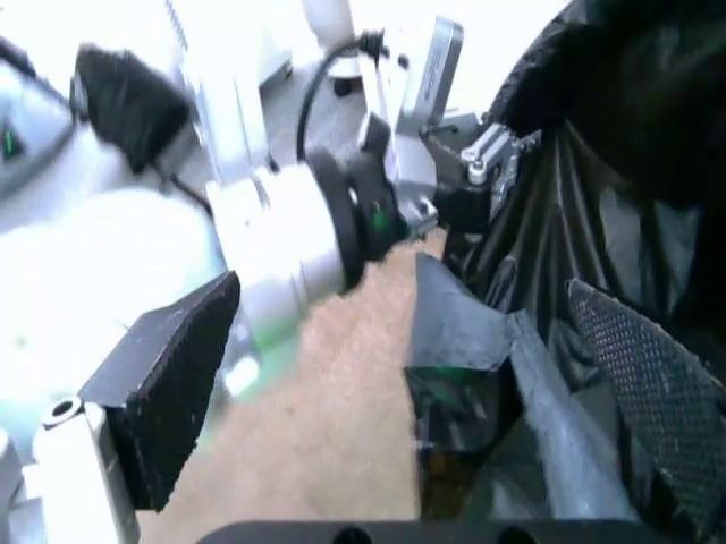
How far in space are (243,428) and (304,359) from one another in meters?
0.145

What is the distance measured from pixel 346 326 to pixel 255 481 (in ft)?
0.876

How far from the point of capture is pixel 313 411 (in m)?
0.658

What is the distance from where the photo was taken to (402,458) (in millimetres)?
589

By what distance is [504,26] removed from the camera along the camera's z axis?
50.0 centimetres

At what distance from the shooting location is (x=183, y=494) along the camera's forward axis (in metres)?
0.625

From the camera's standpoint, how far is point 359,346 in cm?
71.5

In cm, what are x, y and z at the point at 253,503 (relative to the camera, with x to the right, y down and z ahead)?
(-17.2, 27.8, 59.2)

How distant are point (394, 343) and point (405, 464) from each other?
0.175 m

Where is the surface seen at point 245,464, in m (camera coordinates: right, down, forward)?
(-0.196, 0.244, 0.630)

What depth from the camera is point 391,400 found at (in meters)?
0.645

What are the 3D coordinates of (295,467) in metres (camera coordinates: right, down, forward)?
(-0.107, 0.242, 0.613)

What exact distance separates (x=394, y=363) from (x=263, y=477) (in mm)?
270

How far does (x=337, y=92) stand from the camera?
120.7 cm

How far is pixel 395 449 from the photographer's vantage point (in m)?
0.599

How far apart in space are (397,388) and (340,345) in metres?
0.134

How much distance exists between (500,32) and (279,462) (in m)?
0.605

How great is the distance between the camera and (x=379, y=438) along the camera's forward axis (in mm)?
614
